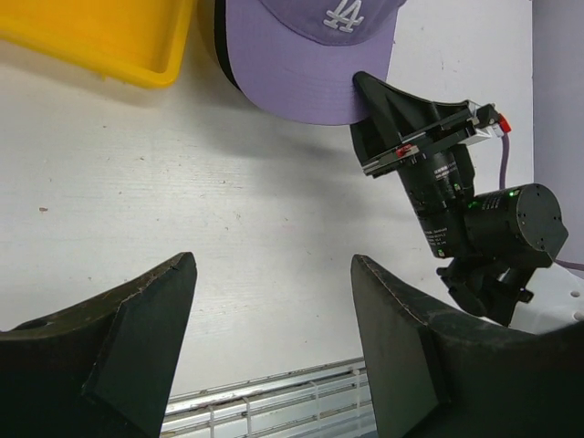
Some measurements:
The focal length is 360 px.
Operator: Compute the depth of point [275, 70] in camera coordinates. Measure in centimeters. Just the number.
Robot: 31.7
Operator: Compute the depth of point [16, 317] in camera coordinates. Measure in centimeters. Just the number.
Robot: 33.7
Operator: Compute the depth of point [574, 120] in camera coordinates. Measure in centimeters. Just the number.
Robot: 71.2
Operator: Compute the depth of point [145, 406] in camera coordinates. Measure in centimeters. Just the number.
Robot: 9.9
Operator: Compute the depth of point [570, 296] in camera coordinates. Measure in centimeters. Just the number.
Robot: 32.2
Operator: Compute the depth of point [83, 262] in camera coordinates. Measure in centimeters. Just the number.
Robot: 36.2
